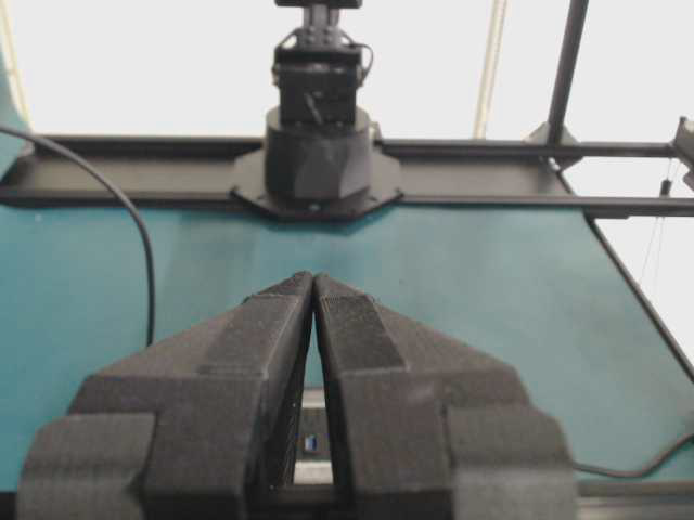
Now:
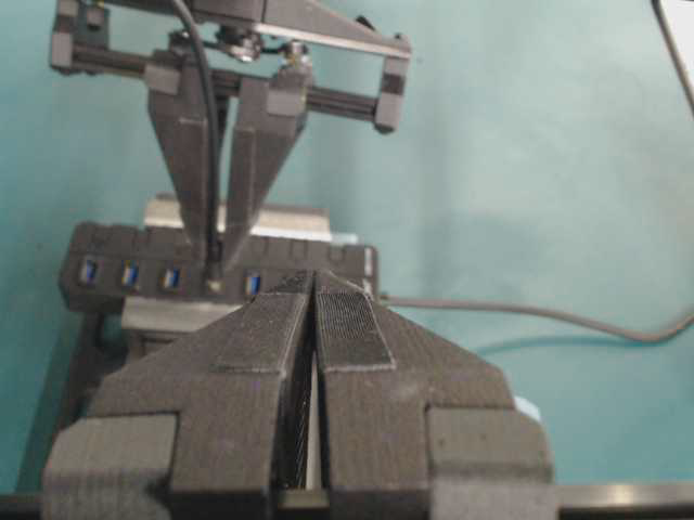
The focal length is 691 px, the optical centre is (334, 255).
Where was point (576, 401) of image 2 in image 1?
out of view
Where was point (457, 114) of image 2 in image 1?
[433, 315]
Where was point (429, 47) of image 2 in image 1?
[404, 269]
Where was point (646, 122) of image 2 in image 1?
[595, 305]
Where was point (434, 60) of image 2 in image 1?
[409, 278]
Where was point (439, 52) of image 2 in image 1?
[412, 272]
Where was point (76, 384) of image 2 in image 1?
out of view
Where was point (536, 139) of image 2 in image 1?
[502, 327]
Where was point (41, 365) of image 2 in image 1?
out of view
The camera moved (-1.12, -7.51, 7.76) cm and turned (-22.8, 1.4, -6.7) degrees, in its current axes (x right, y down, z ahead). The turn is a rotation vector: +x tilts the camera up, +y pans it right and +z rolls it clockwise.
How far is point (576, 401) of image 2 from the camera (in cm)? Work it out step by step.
In image 1: out of view, so can't triangulate
Estimated depth ~ 39.3 cm
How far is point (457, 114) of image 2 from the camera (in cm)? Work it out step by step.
In image 1: (433, 315)
Lens distortion: small
Corrected for the turn = (433, 315) rotated by (22.8, -1.4, 6.7) degrees = (428, 45)
Parallax in y = 45 - 114 = -69 px
Pixels from centre = 45 - 255 = -210 px
Depth = (focal length * move down - pixels from centre * move ahead) / parallax = (691 * (-7.51) - (-210) * 7.76) / (-69) = (-5189.41 - (-1629.6)) / (-69) = -3559.81 / (-69) = 51.6 cm
